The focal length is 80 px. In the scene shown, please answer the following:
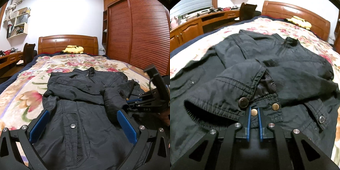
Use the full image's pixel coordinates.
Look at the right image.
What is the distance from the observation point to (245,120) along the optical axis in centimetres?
8.4

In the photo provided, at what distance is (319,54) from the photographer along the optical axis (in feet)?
1.510

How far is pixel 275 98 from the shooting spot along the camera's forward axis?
5.14 inches

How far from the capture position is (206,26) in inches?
41.51

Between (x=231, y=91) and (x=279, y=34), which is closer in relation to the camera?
(x=231, y=91)

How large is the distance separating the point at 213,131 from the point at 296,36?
0.997 meters

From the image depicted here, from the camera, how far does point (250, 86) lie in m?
0.123

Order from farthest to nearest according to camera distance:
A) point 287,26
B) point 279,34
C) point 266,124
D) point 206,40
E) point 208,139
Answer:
point 287,26 > point 279,34 > point 206,40 > point 266,124 > point 208,139

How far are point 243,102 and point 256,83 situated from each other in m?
0.034

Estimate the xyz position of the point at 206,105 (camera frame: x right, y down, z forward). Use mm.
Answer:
(-61, 26, 93)

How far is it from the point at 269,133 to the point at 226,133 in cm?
3.8

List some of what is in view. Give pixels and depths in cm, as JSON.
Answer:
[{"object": "brass snap", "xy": [254, 112], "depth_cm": 10.7}, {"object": "sleeve cuff", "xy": [228, 93], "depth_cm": 11.2}]

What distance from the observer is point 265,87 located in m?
0.129

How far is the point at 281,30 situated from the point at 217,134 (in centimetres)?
106.6

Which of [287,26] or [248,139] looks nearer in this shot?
[248,139]

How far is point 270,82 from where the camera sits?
0.130 metres

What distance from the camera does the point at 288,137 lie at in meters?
0.058

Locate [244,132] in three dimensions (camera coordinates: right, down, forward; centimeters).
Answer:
(-1.0, 4.2, 6.6)
